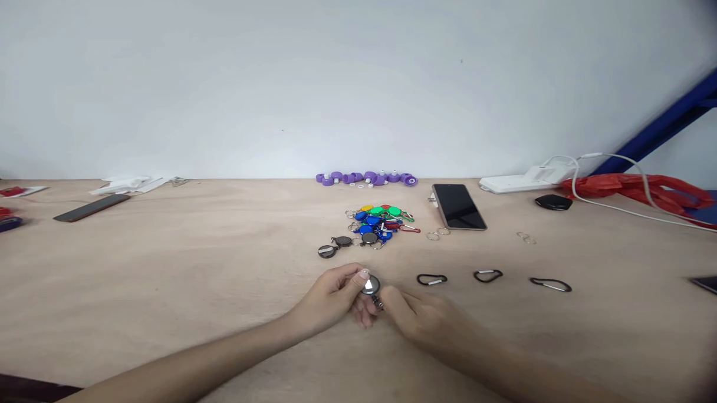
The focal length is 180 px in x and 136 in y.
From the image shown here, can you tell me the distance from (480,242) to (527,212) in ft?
0.646

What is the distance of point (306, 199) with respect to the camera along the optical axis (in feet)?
1.689

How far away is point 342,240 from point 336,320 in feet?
0.566

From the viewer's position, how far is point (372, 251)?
35.6cm

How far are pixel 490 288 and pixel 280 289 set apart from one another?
0.323 meters

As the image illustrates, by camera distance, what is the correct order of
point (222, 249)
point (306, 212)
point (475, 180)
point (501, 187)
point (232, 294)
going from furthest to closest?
point (475, 180)
point (501, 187)
point (306, 212)
point (222, 249)
point (232, 294)

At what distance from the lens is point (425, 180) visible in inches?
24.75

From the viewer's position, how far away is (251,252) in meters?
0.344

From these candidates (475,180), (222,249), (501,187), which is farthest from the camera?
(475,180)

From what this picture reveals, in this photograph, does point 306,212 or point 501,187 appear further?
point 501,187

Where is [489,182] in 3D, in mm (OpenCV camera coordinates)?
(363, -72, 558)

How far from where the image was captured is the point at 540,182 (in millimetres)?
570

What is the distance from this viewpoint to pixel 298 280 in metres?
0.295

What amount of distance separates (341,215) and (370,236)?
0.372 feet

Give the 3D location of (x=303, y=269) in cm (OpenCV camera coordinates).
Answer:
(-9.8, 15.9, 31.5)

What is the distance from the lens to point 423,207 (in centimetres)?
47.7

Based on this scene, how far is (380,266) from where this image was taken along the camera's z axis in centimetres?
32.6

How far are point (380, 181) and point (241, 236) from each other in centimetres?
42.0

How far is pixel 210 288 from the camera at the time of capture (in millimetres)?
277

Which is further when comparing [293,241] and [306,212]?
[306,212]

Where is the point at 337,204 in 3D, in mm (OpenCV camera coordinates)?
(-58, 10, 487)

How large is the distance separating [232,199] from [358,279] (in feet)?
1.576

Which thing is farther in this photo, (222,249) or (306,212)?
(306,212)
